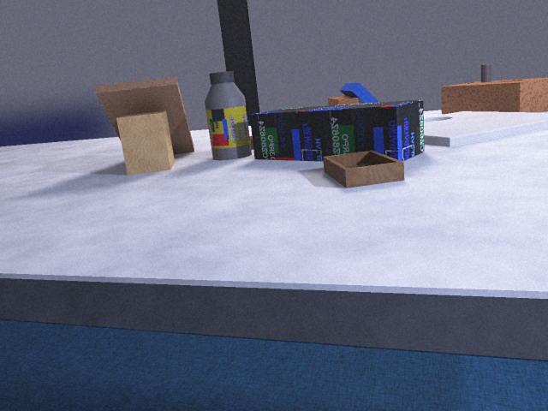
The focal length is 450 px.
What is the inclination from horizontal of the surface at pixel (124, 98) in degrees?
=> 39
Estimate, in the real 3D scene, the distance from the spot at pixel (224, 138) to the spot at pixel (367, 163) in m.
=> 0.21
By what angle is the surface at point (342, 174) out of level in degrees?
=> 89
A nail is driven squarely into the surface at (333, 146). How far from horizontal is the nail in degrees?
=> 0
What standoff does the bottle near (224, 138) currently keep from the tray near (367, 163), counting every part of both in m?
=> 0.17
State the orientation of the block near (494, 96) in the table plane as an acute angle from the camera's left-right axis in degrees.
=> 68
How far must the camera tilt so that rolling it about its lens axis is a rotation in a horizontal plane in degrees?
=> 75
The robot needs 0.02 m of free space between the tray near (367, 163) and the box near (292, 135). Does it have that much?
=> No.
